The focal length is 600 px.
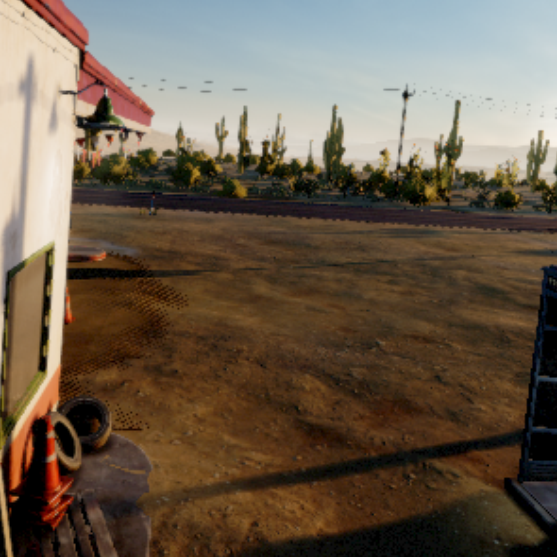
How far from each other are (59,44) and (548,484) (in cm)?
743

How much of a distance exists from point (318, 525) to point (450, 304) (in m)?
10.7

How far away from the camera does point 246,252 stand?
70.1 ft

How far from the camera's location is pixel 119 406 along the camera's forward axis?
8703 millimetres

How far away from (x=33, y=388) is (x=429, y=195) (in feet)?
124

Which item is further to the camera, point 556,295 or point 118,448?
point 118,448

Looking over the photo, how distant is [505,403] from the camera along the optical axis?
10.4 m

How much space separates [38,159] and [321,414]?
555 cm

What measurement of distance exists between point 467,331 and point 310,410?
617 centimetres

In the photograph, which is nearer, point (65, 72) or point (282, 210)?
point (65, 72)

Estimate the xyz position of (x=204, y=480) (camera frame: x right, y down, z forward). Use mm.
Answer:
(-859, 2203, 7133)

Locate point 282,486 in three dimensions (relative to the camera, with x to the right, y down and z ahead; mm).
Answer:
(7, 2273, 7245)

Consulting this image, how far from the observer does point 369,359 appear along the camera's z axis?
463 inches

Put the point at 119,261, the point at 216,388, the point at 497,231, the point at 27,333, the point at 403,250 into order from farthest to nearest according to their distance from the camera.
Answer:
the point at 497,231
the point at 403,250
the point at 119,261
the point at 216,388
the point at 27,333

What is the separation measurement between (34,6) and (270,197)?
36.2 m

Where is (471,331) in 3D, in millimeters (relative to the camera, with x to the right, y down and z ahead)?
(4247, 1055, 14186)

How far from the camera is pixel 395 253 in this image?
74.6ft

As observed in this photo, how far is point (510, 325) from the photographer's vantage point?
1470 cm

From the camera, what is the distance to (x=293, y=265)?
19873 millimetres

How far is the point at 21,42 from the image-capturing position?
4.67m

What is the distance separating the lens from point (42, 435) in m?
5.71

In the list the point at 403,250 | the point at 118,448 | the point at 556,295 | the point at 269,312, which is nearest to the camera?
the point at 556,295

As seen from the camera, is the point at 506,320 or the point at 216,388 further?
the point at 506,320
